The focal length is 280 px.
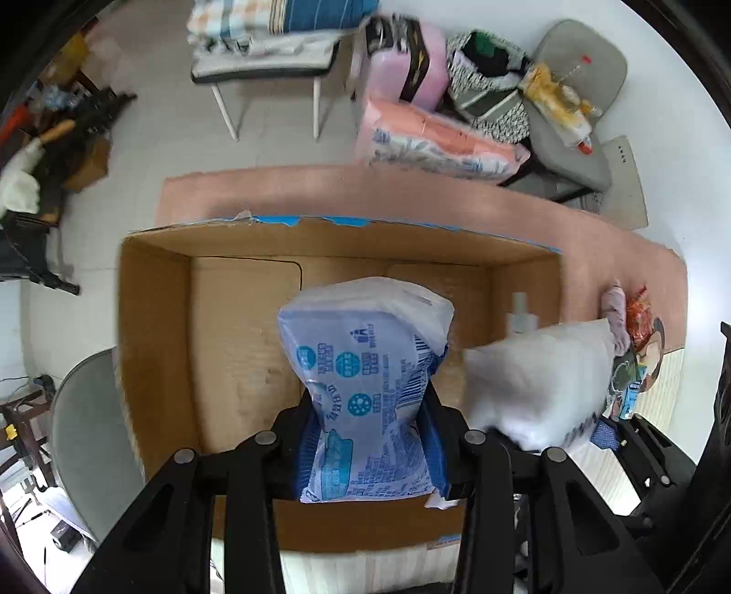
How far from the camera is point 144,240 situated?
0.15 metres

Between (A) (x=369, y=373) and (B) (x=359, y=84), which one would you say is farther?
(B) (x=359, y=84)

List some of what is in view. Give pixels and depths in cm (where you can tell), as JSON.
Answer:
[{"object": "pink table", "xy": [411, 192], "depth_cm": 27.1}, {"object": "open cardboard box", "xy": [155, 347], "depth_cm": 18.5}, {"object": "pink suitcase", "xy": [411, 63]}]

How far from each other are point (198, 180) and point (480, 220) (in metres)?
0.31

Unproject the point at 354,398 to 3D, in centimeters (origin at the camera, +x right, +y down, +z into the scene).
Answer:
(-0.4, 3.1, 9.7)

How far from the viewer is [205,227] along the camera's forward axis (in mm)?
148

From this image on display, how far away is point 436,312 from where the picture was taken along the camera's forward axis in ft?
0.38

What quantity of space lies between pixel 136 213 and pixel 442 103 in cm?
124.7

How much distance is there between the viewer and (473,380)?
0.11 m

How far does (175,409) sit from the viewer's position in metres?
0.21

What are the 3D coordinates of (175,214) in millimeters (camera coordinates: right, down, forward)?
(-202, -102, 234)

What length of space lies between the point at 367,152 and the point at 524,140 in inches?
20.08

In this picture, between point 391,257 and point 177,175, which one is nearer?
point 391,257

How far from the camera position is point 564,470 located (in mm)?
54

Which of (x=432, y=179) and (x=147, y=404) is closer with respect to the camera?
(x=147, y=404)

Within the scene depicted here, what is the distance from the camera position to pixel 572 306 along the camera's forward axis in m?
0.31

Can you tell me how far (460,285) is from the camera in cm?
27.4

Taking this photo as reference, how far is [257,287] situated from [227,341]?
6.1 cm
